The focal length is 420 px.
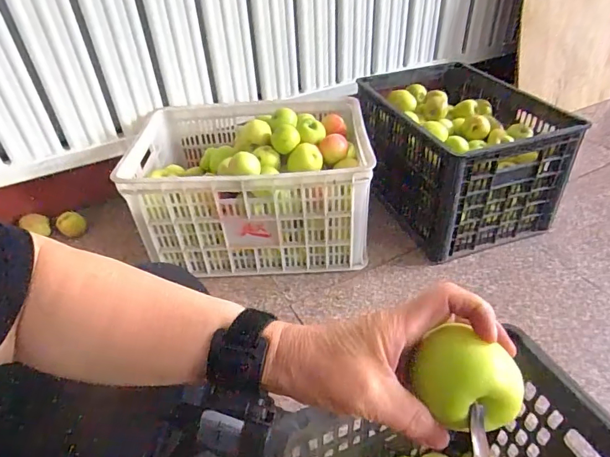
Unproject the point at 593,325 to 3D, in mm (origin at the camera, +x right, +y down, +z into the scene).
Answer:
(595, 199, 873)

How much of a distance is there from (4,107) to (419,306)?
1.13 m

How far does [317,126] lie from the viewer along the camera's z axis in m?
0.97

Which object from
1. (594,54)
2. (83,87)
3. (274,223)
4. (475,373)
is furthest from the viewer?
(594,54)

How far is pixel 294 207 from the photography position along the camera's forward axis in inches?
35.93

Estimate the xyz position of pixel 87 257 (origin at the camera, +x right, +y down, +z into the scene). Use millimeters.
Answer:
(-159, 21, 308)

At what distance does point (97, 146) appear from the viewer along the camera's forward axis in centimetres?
114.4

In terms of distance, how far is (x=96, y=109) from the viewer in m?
1.14

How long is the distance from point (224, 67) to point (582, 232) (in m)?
1.24

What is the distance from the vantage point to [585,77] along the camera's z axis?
5.423 ft

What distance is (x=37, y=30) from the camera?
0.97 metres

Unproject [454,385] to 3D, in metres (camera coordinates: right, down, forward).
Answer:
(0.086, 0.090, 0.242)

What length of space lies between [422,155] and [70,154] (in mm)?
897

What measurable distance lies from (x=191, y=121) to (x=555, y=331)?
1021 millimetres

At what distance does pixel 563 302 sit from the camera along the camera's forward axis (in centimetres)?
92.1

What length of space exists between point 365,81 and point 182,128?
55.3cm

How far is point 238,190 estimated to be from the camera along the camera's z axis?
0.87 meters

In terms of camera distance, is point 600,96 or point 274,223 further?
point 600,96

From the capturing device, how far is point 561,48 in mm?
1626

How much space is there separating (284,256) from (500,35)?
1.37 m

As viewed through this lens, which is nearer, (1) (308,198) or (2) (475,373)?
(2) (475,373)

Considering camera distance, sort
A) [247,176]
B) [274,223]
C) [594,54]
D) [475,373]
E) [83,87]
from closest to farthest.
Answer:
[475,373] → [247,176] → [274,223] → [83,87] → [594,54]
